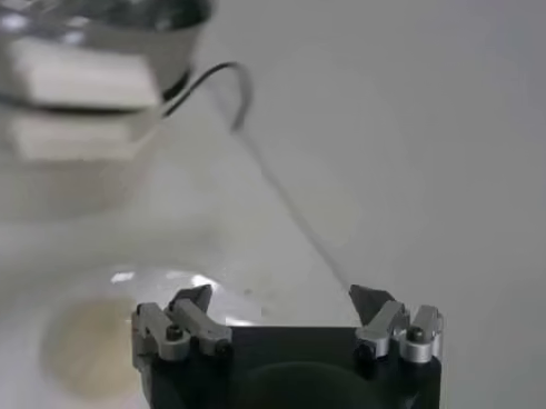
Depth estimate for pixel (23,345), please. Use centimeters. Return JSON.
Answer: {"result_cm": 26.9}
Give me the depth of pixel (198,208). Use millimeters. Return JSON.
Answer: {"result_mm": 379}
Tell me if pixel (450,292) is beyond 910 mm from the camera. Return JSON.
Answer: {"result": false}
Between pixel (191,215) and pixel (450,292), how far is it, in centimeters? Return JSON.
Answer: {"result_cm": 30.0}
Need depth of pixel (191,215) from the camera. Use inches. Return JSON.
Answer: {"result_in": 14.6}
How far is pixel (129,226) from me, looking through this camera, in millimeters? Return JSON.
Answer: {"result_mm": 340}
